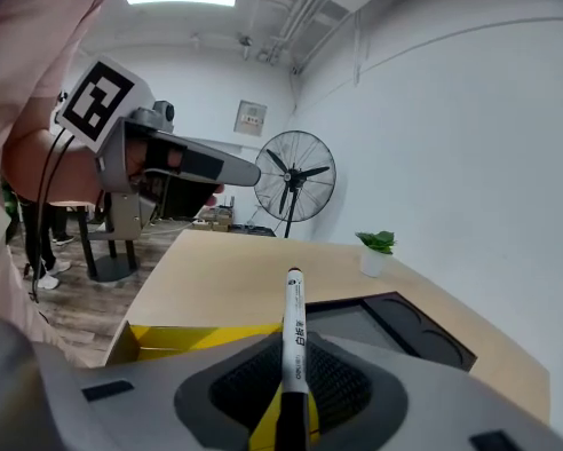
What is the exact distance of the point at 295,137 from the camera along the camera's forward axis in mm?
1285

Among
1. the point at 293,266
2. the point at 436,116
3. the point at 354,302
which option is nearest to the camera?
the point at 354,302

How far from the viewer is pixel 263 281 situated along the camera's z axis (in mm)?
398

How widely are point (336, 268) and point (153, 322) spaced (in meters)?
0.509

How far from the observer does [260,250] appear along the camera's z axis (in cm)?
57.6

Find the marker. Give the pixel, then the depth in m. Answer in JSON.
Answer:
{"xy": [293, 314], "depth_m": 0.111}

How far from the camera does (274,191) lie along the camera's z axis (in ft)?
4.793

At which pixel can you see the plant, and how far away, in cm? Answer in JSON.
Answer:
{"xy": [375, 245], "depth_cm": 49.1}

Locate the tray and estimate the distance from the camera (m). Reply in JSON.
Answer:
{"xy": [390, 324], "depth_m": 0.203}

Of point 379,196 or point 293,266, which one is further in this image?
point 379,196

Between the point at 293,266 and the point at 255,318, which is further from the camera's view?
the point at 293,266

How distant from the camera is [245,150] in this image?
2.643 m

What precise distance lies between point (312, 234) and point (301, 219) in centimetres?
25.4

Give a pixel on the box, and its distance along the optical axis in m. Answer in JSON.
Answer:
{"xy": [177, 341], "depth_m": 0.176}

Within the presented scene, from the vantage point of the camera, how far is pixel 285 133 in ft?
4.238

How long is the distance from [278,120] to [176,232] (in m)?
2.276

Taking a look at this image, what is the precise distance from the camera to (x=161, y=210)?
190 mm

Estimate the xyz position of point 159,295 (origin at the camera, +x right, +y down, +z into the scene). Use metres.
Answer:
(-0.228, 0.122, 0.270)

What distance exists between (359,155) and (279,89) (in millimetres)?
2206

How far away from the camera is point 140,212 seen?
0.153 metres

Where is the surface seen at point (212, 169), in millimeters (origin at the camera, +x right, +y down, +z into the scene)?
(-64, -52, 154)
